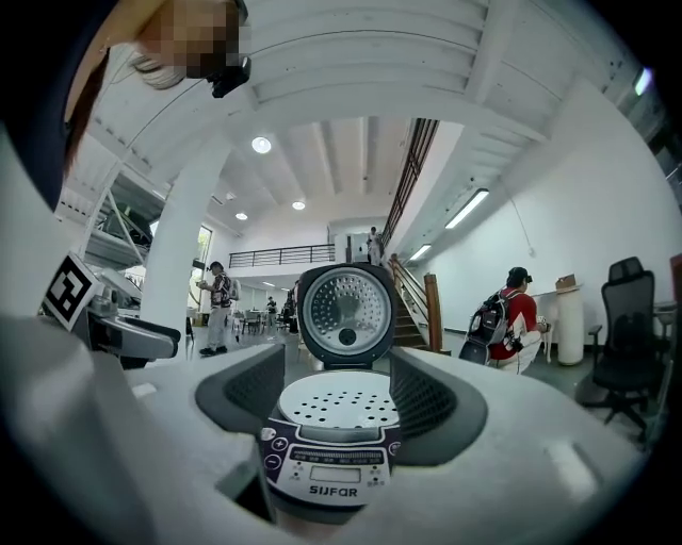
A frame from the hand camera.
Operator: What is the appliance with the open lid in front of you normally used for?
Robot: Cooking rice
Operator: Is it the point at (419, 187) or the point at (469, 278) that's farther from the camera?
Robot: the point at (469, 278)
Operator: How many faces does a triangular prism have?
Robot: A triangular prism has five faces.
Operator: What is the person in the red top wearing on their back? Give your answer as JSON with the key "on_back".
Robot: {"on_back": "backpack"}
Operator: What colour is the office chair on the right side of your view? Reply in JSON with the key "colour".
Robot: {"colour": "black"}
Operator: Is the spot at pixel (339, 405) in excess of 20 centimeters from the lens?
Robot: yep
